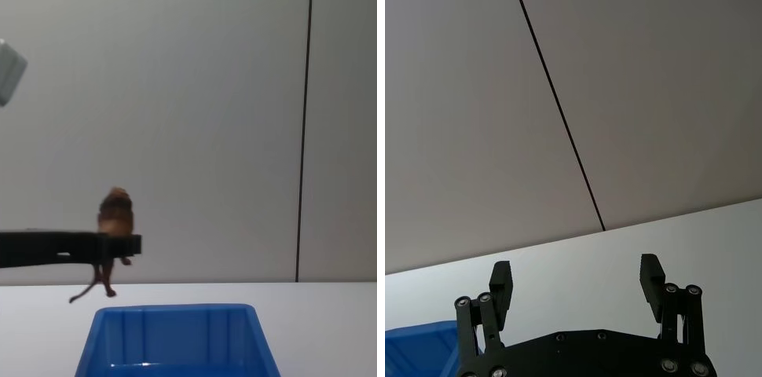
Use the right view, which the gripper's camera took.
the surface at [507, 67] or the surface at [637, 330] in front:
the surface at [637, 330]
the box at [388, 354] or the surface at [475, 184] in front:
the box at [388, 354]
the surface at [751, 363] or the surface at [628, 302] in front:
the surface at [751, 363]
estimated 3D distance, the box at [388, 354] to the surface at [637, 330]:
0.326 m
the surface at [520, 299] z distance from camera:
0.482 m
the surface at [566, 19] z-depth:
0.424 m
the surface at [475, 184] to the surface at [628, 302] dist:
0.342 m
